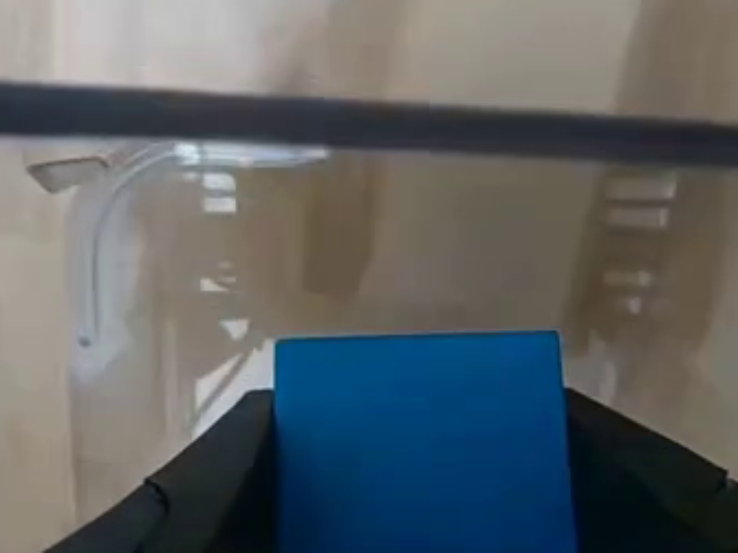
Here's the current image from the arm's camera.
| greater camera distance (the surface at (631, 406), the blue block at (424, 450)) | The surface at (631, 406). |
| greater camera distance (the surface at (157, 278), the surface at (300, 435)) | The surface at (157, 278). |
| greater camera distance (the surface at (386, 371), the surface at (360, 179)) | The surface at (360, 179). |
